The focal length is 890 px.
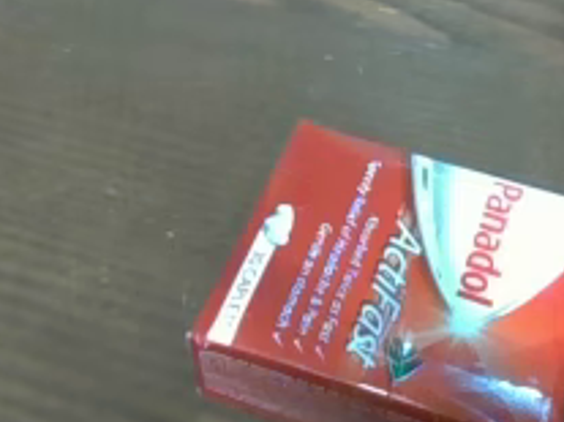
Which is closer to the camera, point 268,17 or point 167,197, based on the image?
point 167,197

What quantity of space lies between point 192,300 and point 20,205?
6.0 cm

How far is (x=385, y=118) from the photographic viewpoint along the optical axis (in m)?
0.28

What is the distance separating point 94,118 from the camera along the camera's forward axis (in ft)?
0.93

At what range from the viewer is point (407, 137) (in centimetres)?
27.7

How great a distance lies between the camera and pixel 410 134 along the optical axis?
27.8 centimetres

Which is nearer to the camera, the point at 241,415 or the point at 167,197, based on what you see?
the point at 241,415

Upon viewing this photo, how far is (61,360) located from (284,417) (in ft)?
0.20

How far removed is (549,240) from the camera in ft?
0.70

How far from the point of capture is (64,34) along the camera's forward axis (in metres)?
0.31

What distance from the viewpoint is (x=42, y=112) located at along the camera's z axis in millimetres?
286

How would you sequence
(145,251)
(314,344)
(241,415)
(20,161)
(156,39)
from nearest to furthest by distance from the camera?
1. (314,344)
2. (241,415)
3. (145,251)
4. (20,161)
5. (156,39)

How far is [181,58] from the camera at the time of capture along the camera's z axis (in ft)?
0.98

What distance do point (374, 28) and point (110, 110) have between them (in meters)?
0.09

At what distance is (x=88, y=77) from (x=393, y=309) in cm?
14.1

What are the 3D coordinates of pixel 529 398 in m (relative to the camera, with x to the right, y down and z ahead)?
(0.055, 0.042, 0.190)

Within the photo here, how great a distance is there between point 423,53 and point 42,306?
0.483 feet

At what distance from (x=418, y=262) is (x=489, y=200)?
2.7cm

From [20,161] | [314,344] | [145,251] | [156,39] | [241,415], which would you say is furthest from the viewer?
[156,39]

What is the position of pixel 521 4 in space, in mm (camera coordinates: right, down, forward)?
(87, -76, 314)

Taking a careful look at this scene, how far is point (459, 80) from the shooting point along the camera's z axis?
11.48 inches

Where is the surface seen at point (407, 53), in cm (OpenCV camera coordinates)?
(4.3, -5.4, 30.0)
